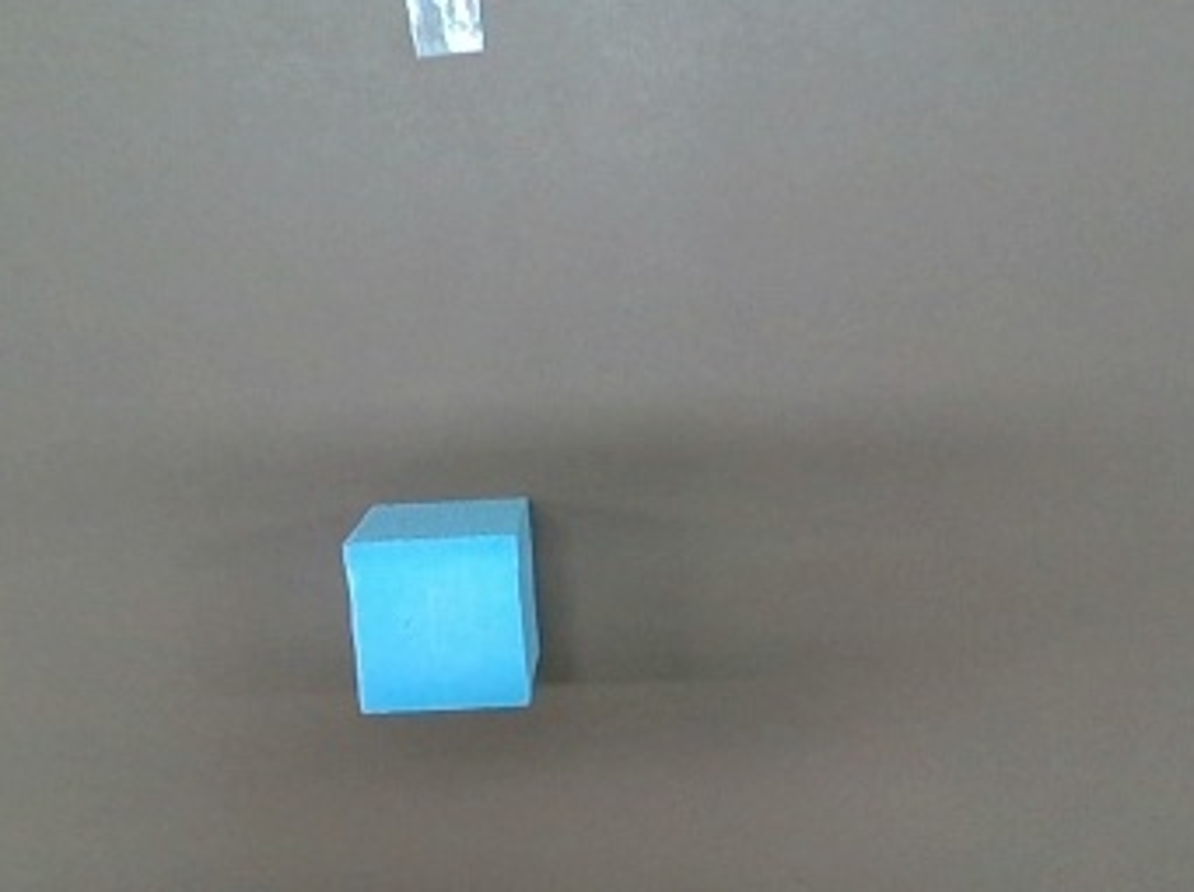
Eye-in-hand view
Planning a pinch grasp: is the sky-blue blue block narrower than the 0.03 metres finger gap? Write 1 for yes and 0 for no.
0
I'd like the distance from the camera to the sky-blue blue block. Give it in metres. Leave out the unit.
0.447
